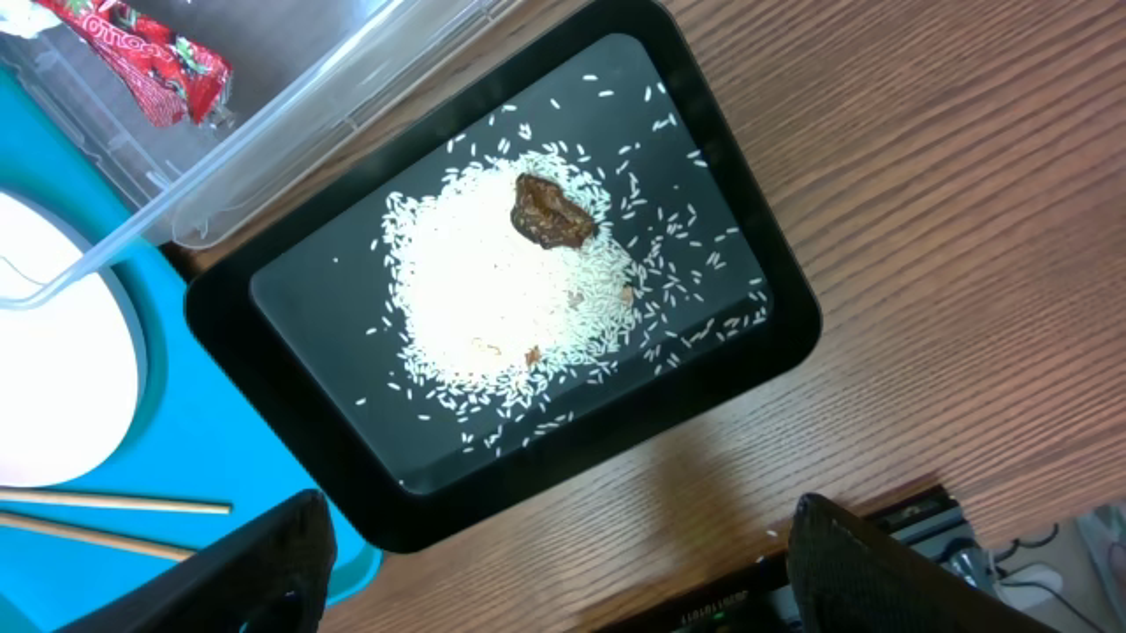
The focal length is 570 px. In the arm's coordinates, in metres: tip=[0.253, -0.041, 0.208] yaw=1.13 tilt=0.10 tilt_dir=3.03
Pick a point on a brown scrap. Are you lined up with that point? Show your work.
Brown scrap: pixel (553, 220)
Spot straight below the gripper: (574, 248)
Gap right in the image ≈ -0.011 m
Gap up in the image ≈ 0.015 m
Image right, in the arm's axes = (cos(yaw), sin(yaw)) = (cos(1.13), sin(1.13)) = (0.427, 0.904)
Image up, in the arm's axes = (-sin(yaw), cos(yaw)) = (-0.904, 0.427)
Move = gap right × image right + gap up × image up = -0.011 × (0.427, 0.904) + 0.015 × (-0.904, 0.427) = (-0.018, -0.004) m
Target = tip + move = (0.253, -0.041) + (-0.018, -0.004) = (0.235, -0.045) m
Length of the move = √((-0.018)² + (-0.004)²) = 0.018 m
Lined up (within 0.02 m)? 0.018 < 0.02, so yes
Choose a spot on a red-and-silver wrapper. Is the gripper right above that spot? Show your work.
Red-and-silver wrapper: pixel (173, 72)
Spot straight below the gripper: (574, 248)
Gap right in the image ≈ -0.168 m
Gap up in the image ≈ 0.081 m
Image right, in the arm's axes = (cos(yaw), sin(yaw)) = (cos(1.13), sin(1.13)) = (0.427, 0.904)
Image up, in the arm's axes = (-sin(yaw), cos(yaw)) = (-0.904, 0.427)
Move = gap right × image right + gap up × image up = -0.168 × (0.427, 0.904) + 0.081 × (-0.904, 0.427) = (-0.145, -0.117) m
Target = tip + move = (0.253, -0.041) + (-0.145, -0.117) = (0.108, -0.158) m
Length of the move = √((-0.145)² + (-0.117)²) = 0.186 m
Lined up (within 0.02 m)? 0.186 ≥ 0.02, so no
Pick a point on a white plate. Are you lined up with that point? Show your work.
White plate: pixel (73, 375)
Spot straight below the gripper: (574, 248)
Gap right in the image ≈ -0.298 m
Gap up in the image ≈ -0.082 m
Image right, in the arm's axes = (cos(yaw), sin(yaw)) = (cos(1.13), sin(1.13)) = (0.427, 0.904)
Image up, in the arm's axes = (-sin(yaw), cos(yaw)) = (-0.904, 0.427)
Move = gap right × image right + gap up × image up = -0.298 × (0.427, 0.904) + (-0.082) × (-0.904, 0.427) = (-0.053, -0.304) m
Target = tip + move = (0.253, -0.041) + (-0.053, -0.304) = (0.200, -0.345) m
Length of the move = √((-0.053)² + (-0.304)²) = 0.309 m
Lined up (within 0.02 m)? 0.309 ≥ 0.02, so no
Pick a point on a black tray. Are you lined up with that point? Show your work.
Black tray: pixel (275, 357)
Spot straight below the gripper: (574, 248)
Gap right in the image ≈ -0.168 m
Gap up in the image ≈ -0.065 m
Image right, in the arm's axes = (cos(yaw), sin(yaw)) = (cos(1.13), sin(1.13)) = (0.427, 0.904)
Image up, in the arm's axes = (-sin(yaw), cos(yaw)) = (-0.904, 0.427)
Move = gap right × image right + gap up × image up = -0.168 × (0.427, 0.904) + (-0.065) × (-0.904, 0.427) = (-0.013, -0.180) m
Target = tip + move = (0.253, -0.041) + (-0.013, -0.180) = (0.240, -0.221) m
Length of the move = √((-0.013)² + (-0.180)²) = 0.180 m
Lined up (within 0.02 m)? 0.180 ≥ 0.02, so no
